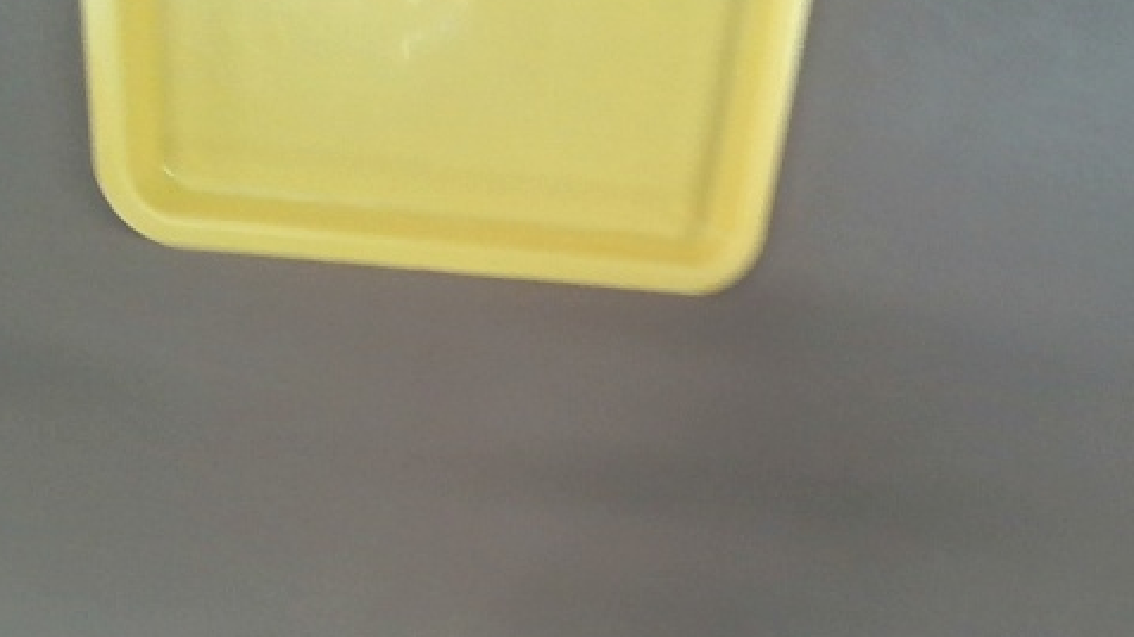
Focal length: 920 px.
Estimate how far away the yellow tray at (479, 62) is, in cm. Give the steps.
True span ~ 33.8 cm
Opposite edges: (89, 71), (795, 71)
Apparent span = 795 - 89 = 706 px
Distance = focal length * true span / apparent span = 920 * 33.8 / 706 = 44.0 cm
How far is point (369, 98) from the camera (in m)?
0.47
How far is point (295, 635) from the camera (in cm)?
58.3
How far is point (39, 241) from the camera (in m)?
0.47
